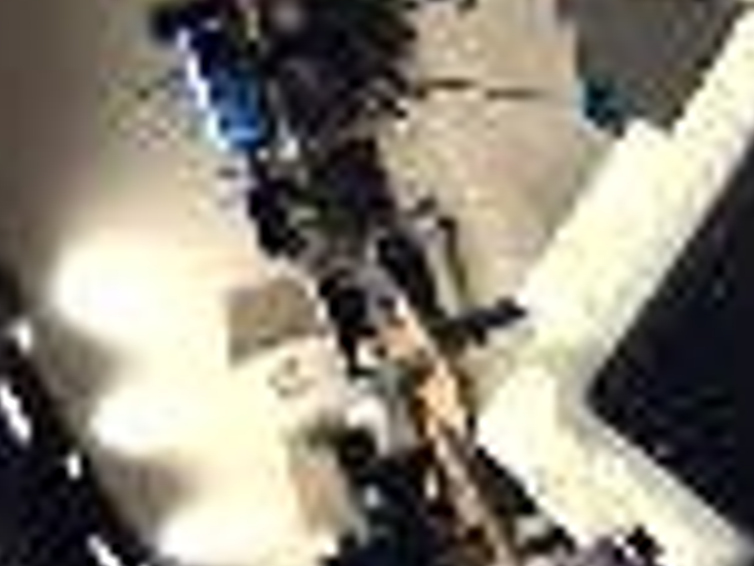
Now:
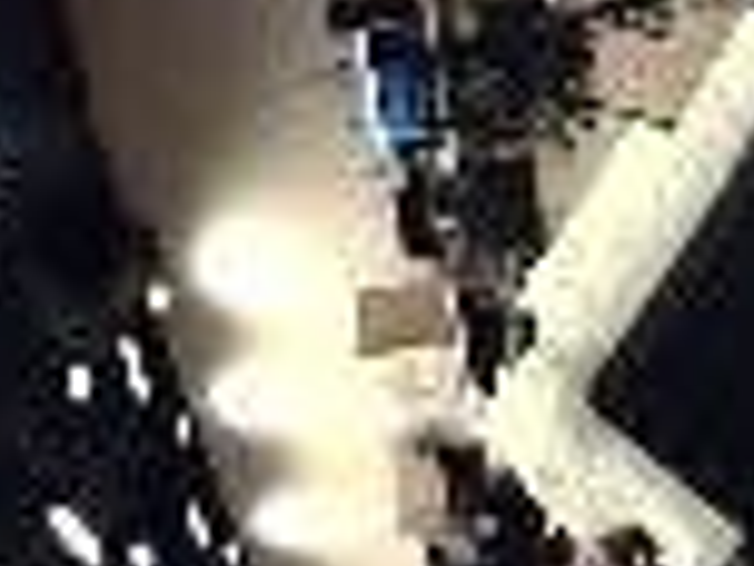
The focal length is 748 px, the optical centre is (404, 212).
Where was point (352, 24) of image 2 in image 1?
[176, 29]
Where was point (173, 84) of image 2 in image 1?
[9, 111]
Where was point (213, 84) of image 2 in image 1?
[48, 105]
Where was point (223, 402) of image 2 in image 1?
[108, 428]
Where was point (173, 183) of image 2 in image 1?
[22, 214]
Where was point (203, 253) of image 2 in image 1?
[63, 281]
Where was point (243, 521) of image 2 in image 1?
[150, 544]
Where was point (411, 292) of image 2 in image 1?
[274, 288]
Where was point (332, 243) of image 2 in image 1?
[189, 250]
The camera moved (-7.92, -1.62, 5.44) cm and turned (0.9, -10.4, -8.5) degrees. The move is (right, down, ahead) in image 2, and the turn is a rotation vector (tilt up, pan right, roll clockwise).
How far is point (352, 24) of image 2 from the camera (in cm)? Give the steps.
Same point in image 1: (176, 29)
Lens distortion: too large to triangulate
Depth by eye ≈ 536.1 cm
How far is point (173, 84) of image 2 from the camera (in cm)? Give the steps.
Same point in image 1: (9, 111)
Lens distortion: too large to triangulate
Depth by eye ≈ 591.5 cm
